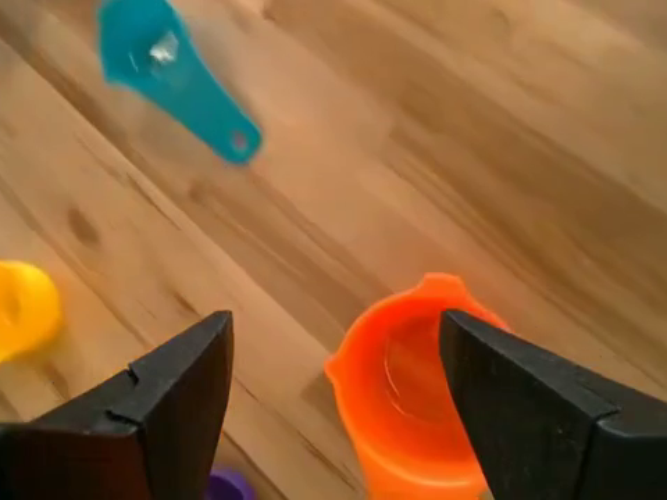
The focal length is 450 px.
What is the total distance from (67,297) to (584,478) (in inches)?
14.03

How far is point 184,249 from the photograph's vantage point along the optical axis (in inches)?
11.78

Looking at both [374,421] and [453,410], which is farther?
[453,410]

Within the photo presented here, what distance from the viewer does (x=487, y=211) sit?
0.246 m

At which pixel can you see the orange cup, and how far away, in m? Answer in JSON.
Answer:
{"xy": [417, 388], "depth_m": 0.254}

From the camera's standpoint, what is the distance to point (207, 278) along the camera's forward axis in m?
0.294

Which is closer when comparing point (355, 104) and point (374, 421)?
point (374, 421)

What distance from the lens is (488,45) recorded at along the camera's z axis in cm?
24.7

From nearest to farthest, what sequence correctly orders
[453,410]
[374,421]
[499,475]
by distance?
[499,475] < [374,421] < [453,410]

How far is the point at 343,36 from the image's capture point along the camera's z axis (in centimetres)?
27.0

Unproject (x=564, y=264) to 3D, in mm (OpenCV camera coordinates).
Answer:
(116, 7, 236)

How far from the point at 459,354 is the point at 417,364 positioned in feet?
0.538

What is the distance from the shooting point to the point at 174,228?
0.302 meters

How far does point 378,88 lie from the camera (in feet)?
0.866

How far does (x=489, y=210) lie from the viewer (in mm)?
246

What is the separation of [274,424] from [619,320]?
19.7 cm

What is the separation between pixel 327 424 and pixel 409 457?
7.2cm

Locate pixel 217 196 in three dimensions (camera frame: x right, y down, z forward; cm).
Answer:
(-7.7, -3.5, 29.3)
